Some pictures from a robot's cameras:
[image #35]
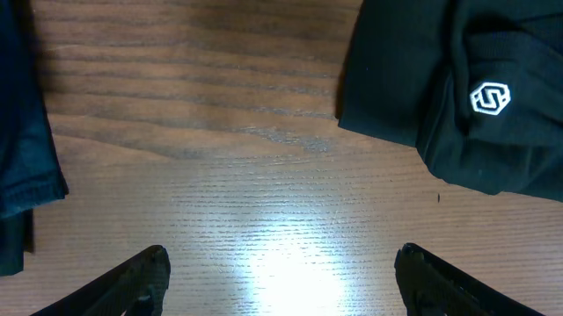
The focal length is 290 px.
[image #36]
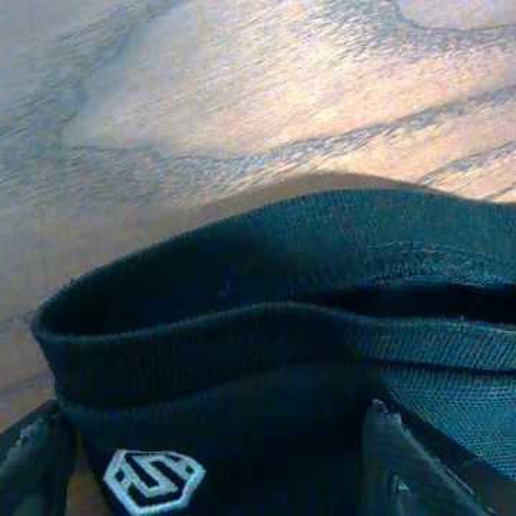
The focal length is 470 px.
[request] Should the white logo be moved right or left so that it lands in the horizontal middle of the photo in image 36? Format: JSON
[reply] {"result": "right"}
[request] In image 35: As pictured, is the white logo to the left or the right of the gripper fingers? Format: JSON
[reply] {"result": "right"}
